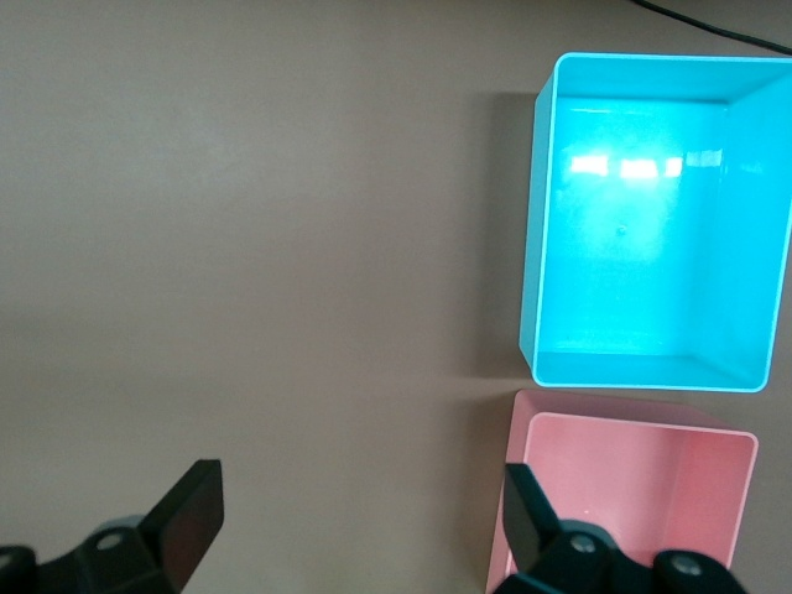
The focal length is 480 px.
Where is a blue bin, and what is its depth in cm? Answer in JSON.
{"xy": [645, 235], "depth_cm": 55.7}
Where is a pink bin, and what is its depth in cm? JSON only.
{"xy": [619, 494], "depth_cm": 59.9}
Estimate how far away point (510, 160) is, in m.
0.55
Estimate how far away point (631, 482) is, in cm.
59.6
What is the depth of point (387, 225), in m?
0.56
